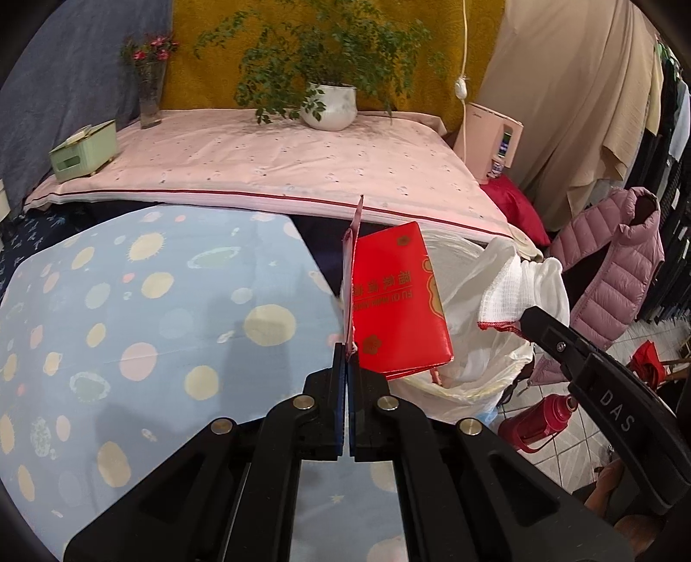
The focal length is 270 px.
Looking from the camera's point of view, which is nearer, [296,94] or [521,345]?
[521,345]

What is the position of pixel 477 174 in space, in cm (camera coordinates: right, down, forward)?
(40.5, -32.9, 70.3)

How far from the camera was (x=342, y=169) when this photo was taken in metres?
0.467

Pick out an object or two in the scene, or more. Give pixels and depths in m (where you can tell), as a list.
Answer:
- white bag [475, 341]
- red paper packet [395, 302]: 0.136 m
- light blue spotted cloth [151, 311]: 0.242 m

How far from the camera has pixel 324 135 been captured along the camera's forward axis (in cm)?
62.6

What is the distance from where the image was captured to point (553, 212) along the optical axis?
0.815 meters

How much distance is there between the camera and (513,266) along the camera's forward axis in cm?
14.5

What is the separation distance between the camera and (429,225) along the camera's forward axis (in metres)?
0.400

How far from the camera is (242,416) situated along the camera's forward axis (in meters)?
0.191

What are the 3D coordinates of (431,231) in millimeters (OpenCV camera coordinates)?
(124, -71, 373)

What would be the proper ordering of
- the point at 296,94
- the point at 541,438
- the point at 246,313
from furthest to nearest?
1. the point at 541,438
2. the point at 296,94
3. the point at 246,313

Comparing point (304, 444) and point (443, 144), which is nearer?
point (304, 444)

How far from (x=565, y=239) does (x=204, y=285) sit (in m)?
0.964

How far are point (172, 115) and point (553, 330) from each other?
1.342 m

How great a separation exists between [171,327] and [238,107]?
3.277ft

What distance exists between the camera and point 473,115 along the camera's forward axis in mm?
605

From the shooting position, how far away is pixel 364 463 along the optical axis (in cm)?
17.8

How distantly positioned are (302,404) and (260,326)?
195mm
